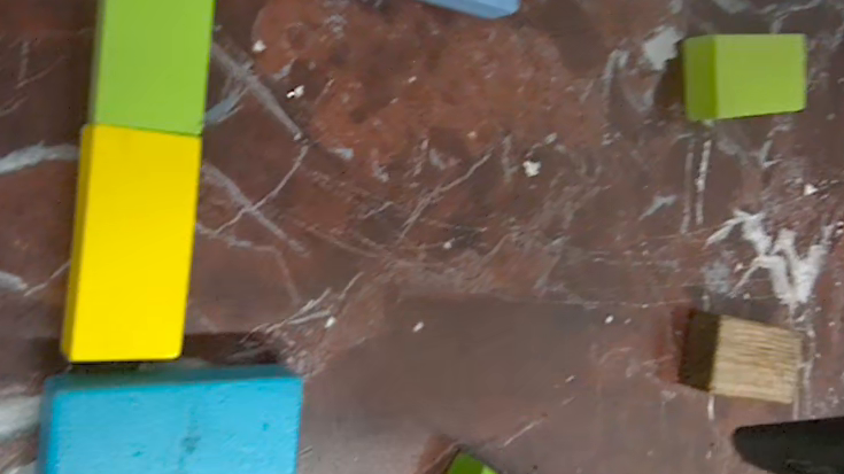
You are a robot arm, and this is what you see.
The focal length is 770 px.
What width must the gripper clear to close on the yellow block located at 138,168? 0.026 meters
please estimate depth for the yellow block located at 138,168 0.178 meters
